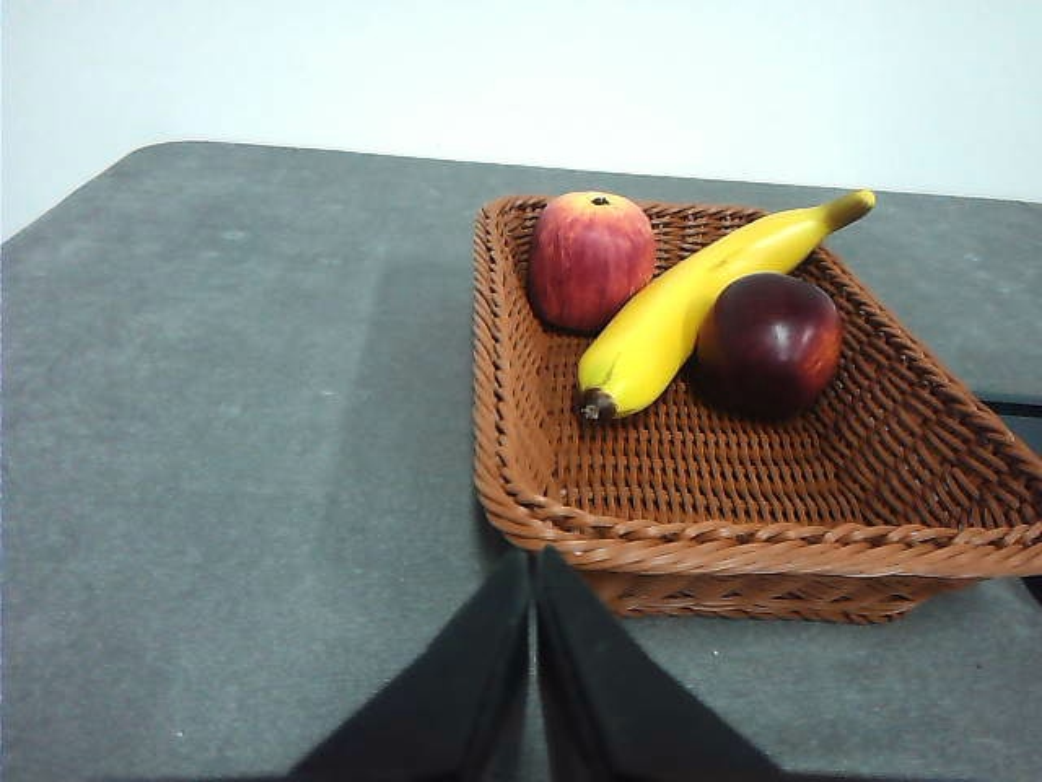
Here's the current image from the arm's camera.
Does nudging the red apple toward the left edge of the picture mean closing in on the dark reddish-purple fruit at pixel (769,341) sideways?

No.

Sliding the red apple straight sideways in the image until it meets the dark reddish-purple fruit at pixel (769,341), which direction would it travel: right or left?

Right.

Suppose a robot must pull the banana, not push it, so it ends up further off-centre in the image. Which side of the banana should the gripper hold, left or right?

Right.

To shove the banana toward the middle of the image, which side of it do you press on, left or right?

Right.

